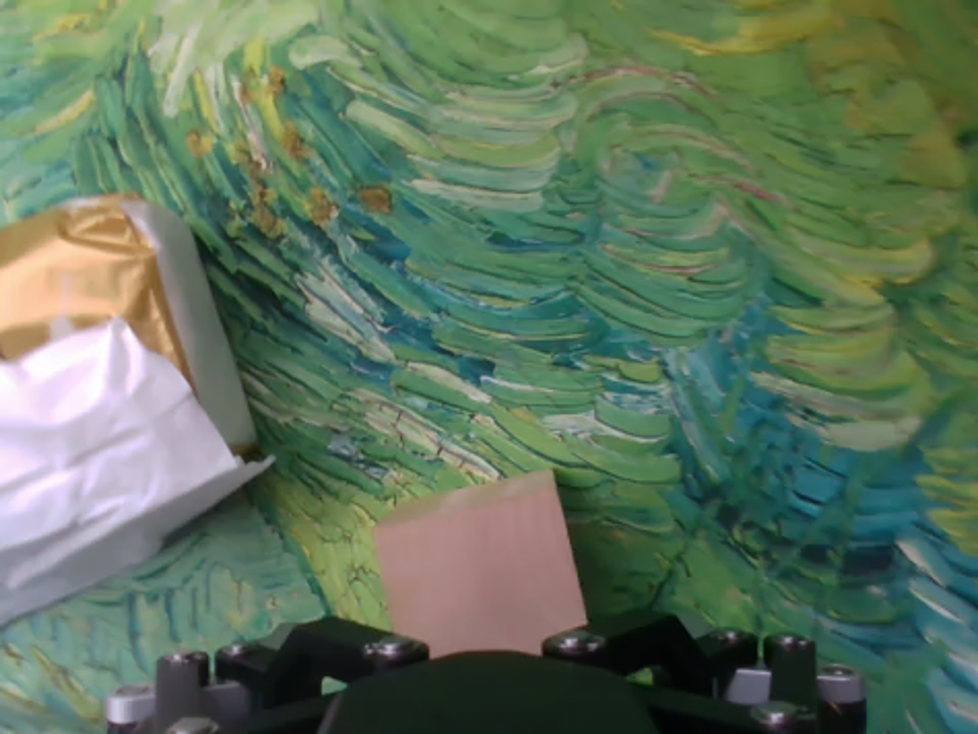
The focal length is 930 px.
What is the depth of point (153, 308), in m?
0.30
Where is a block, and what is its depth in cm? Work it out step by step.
Position in the image: (479, 574)
Opposite edges: (387, 596), (570, 555)
Span in pixels = sqrt((570 - 387)^2 + (596 - 555)^2) = 188 px
True span ≈ 5.8 cm
Distance from the camera = focal length * true span / span in pixels = 930 * 5.8 / 188 = 28.7 cm
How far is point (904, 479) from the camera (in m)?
0.34
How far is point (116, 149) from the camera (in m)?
0.36
